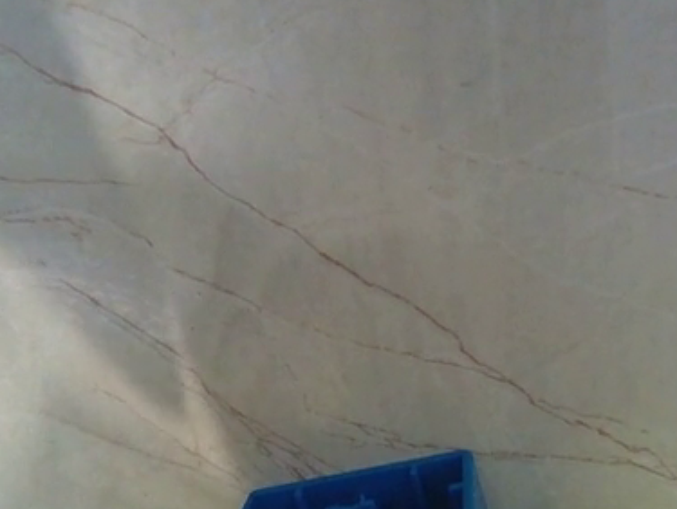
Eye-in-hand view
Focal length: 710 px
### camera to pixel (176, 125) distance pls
roughly 8.5 cm

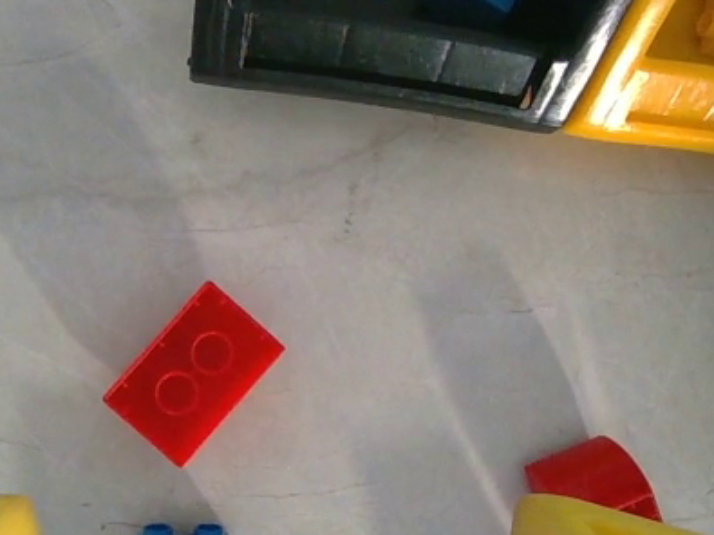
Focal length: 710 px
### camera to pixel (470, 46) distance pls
roughly 21.6 cm

